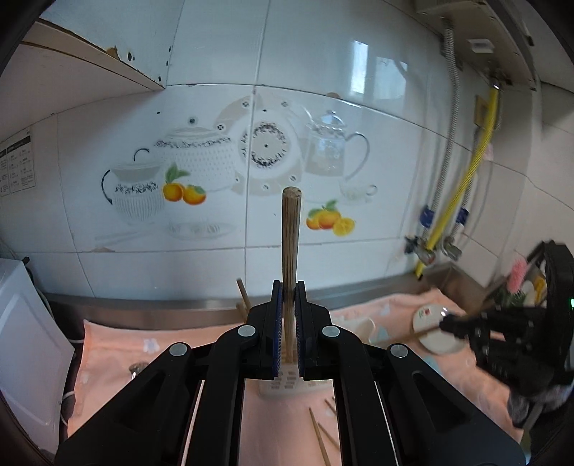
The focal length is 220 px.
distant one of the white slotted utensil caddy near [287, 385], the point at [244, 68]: the white slotted utensil caddy near [287, 385]
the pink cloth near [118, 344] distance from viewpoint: 31 cm
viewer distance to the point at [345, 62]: 26 cm
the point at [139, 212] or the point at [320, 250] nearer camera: the point at [139, 212]
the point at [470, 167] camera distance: 34 cm
